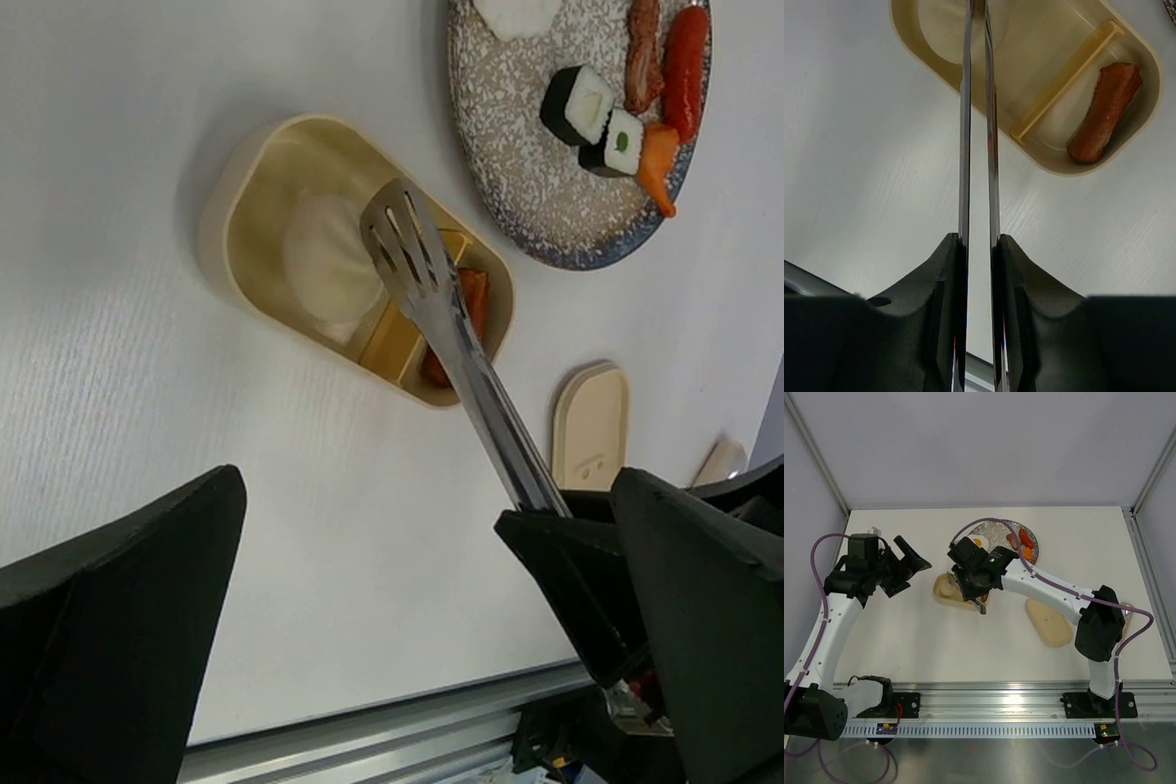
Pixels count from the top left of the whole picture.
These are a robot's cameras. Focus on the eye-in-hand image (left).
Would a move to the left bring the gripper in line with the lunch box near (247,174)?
Yes.
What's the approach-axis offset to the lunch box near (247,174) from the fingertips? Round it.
17 cm.
